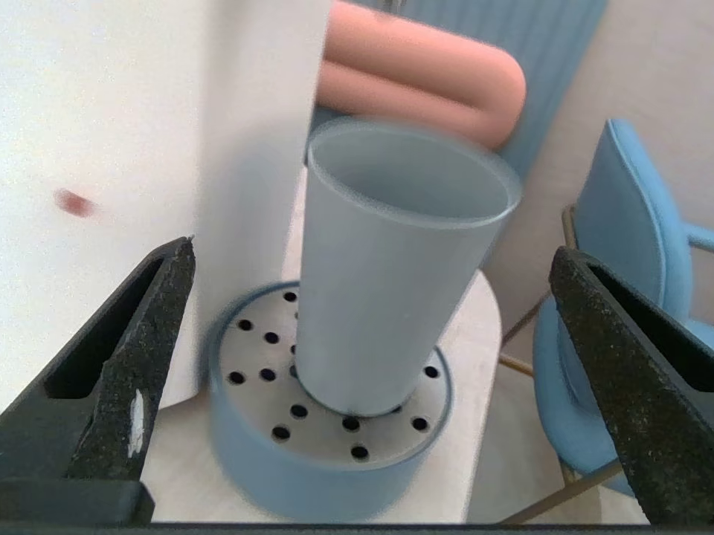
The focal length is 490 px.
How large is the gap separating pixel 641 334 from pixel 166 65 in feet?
0.511

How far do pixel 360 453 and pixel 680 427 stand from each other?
167mm

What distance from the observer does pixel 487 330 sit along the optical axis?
0.393 m

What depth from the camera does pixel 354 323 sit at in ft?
0.649

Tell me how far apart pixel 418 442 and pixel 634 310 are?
0.491 ft

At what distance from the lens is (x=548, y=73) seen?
1.197 meters

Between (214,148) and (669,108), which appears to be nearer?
(214,148)

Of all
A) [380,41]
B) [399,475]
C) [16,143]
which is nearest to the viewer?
[16,143]

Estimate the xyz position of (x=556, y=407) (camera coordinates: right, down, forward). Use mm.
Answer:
(407, 287, 1002)

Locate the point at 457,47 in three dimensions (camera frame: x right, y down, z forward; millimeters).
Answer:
(213, -469, 1046)

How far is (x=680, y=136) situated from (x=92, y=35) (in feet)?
4.304

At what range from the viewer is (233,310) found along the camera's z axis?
0.888 ft

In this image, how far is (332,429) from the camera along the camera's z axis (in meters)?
0.228

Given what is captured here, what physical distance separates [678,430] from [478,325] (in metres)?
0.316

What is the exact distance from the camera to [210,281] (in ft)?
0.758

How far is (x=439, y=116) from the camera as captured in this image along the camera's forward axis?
42.08 inches

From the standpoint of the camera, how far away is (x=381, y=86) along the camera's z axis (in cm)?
104.9

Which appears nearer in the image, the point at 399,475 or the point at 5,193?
the point at 5,193

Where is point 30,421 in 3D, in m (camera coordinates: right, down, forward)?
(-0.051, 0.024, 0.072)

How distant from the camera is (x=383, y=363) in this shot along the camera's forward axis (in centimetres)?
21.3

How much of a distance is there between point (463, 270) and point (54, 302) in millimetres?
166

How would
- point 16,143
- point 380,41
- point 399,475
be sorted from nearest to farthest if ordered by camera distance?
point 16,143
point 399,475
point 380,41
